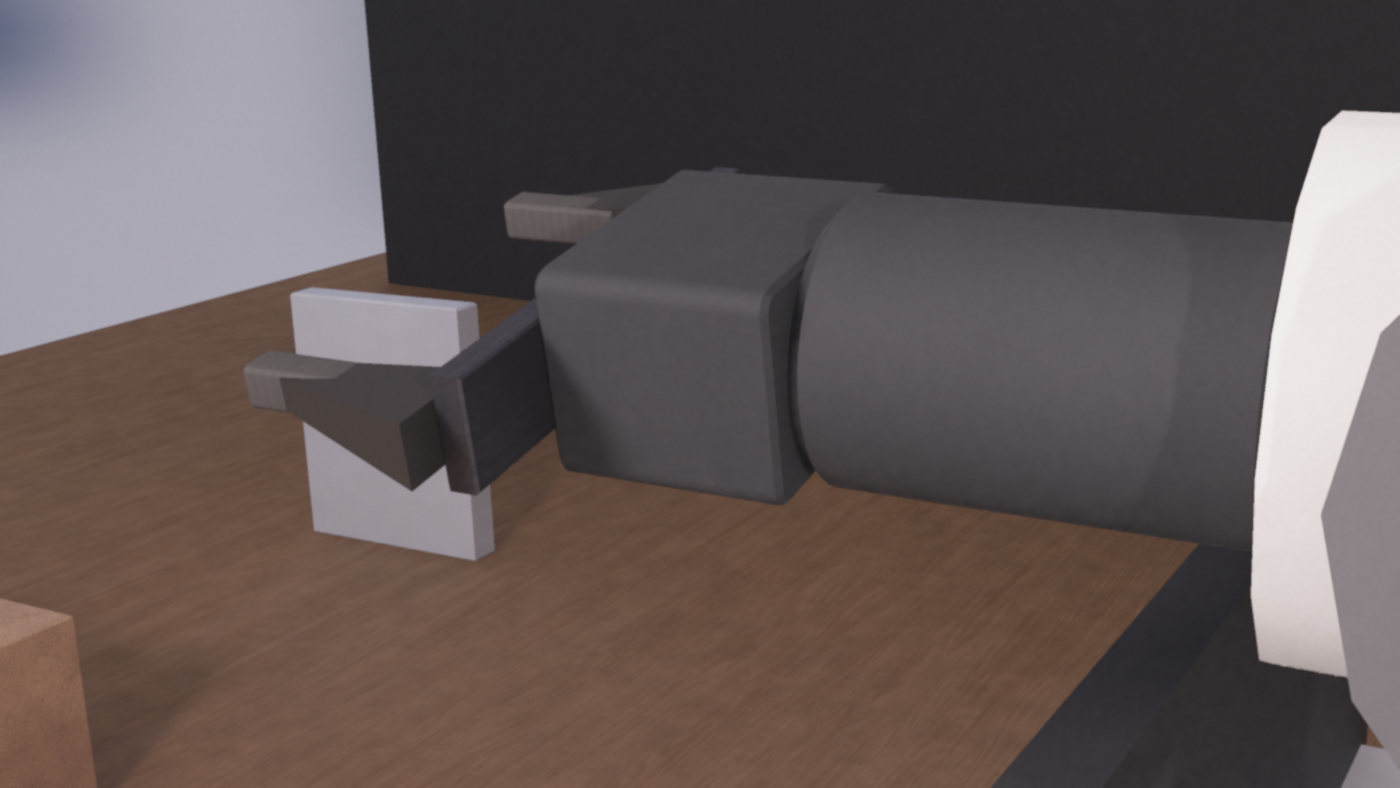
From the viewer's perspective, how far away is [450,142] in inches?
199.31

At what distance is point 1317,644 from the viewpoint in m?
0.235

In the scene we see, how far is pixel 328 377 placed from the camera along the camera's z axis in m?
0.286

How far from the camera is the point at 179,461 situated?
141.65 inches

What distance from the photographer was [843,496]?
10.558 ft

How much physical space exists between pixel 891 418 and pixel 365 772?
6.805 ft

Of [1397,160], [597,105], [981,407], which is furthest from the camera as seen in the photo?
[597,105]

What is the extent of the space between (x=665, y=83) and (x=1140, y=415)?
4389mm

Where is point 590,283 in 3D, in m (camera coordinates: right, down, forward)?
(-0.017, -0.018, 0.275)

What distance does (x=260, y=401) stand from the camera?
29.5 centimetres

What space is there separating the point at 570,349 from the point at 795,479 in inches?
1.65

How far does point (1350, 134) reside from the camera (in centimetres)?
23.5

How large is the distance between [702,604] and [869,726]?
49.9 cm

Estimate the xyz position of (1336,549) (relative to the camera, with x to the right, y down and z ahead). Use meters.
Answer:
(0.077, 0.019, 0.210)

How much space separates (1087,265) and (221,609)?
8.839 feet

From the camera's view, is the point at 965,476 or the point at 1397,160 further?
the point at 965,476

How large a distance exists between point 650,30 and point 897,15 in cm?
74.1

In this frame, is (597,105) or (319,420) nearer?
(319,420)

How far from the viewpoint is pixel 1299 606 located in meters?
0.228

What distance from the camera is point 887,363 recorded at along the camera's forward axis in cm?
26.0

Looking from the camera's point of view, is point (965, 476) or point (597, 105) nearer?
point (965, 476)

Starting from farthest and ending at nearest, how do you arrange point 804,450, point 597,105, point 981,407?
point 597,105
point 804,450
point 981,407

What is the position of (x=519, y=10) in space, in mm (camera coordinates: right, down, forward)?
(-497, -1057, 4790)
